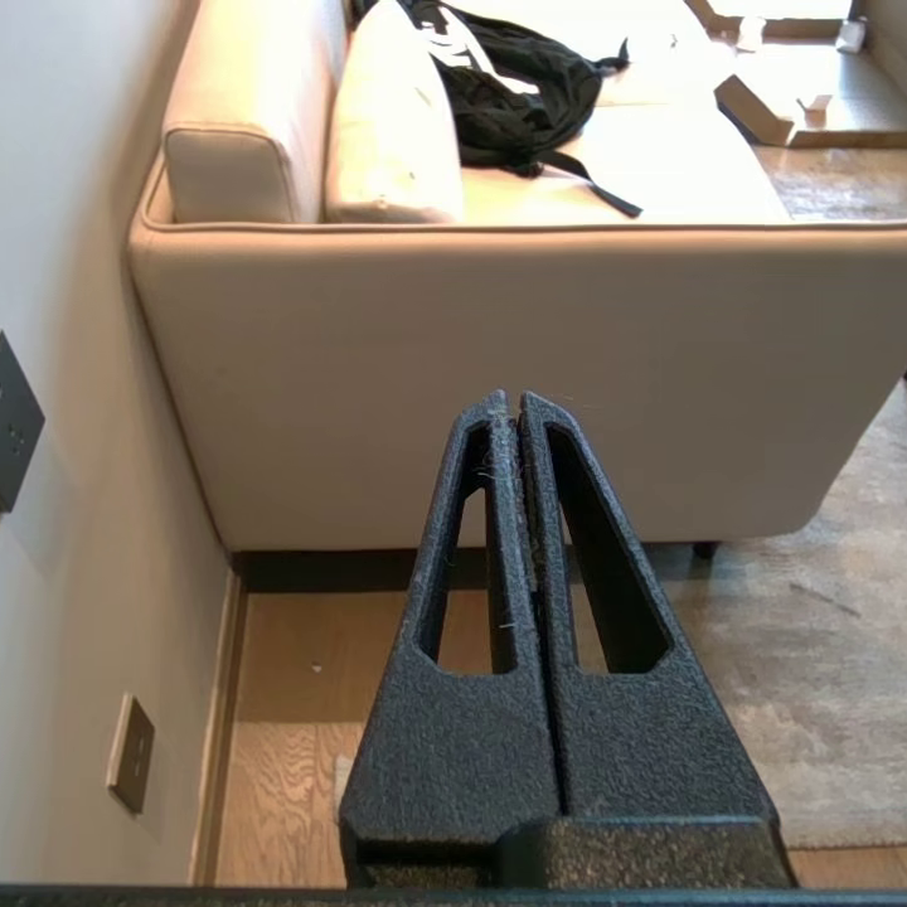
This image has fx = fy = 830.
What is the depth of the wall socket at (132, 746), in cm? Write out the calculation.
Real size: about 8.7 cm
Edges: (123, 804), (139, 705)
Apparent size = sqrt((139 - 123)^2 + (804 - 705)^2) = 100 px
Distance = focal length * real size / apparent size = 830 * 8.7 / 100 = 72.2 cm
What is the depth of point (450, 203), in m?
0.892
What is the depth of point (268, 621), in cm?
125.6
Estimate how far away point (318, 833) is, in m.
1.068
